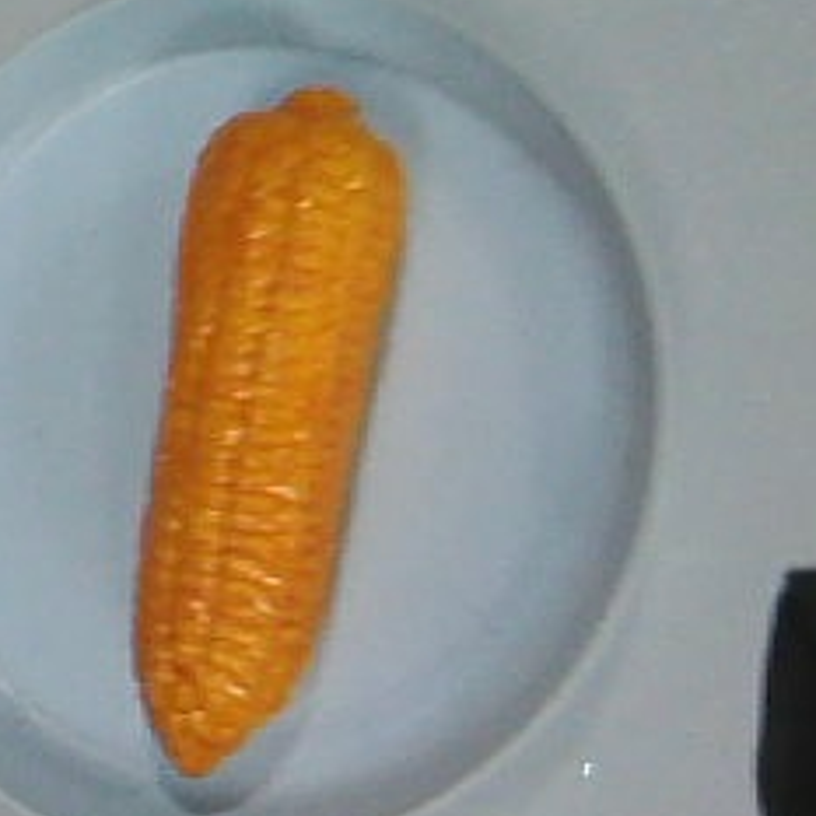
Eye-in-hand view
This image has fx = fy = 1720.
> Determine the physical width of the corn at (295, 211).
The physical width of the corn at (295, 211) comes out to 4.0 centimeters.
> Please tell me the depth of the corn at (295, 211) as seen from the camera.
Relative to the camera, the corn at (295, 211) sits at a depth of 33.7 centimeters.
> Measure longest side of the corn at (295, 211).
Based on the photo, the length of the corn at (295, 211) is estimated at 13.5 centimeters.
